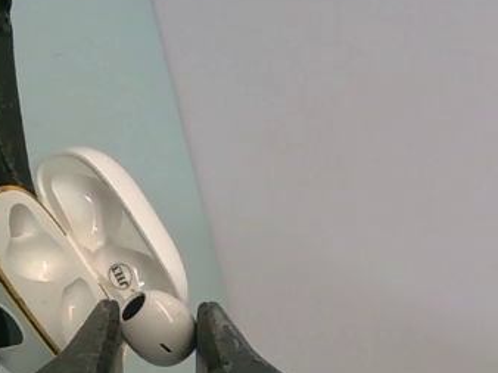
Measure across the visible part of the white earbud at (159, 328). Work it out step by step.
Real size ≈ 1.6 cm
Opposite edges: (159, 292), (159, 364)
Size in pixels = 364 − 292 = 72 px
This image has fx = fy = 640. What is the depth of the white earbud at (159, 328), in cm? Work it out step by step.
Depth = focal length × real size / size in pixels = 640 × 1.6 / 72 = 14.2 cm
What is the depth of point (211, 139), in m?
0.826
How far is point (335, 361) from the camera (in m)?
0.721
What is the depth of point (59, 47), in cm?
66.0
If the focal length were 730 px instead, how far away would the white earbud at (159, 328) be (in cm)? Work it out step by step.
Depth = focal length × real size / size in pixels = 730 × 1.6 / 72 = 16.2 cm
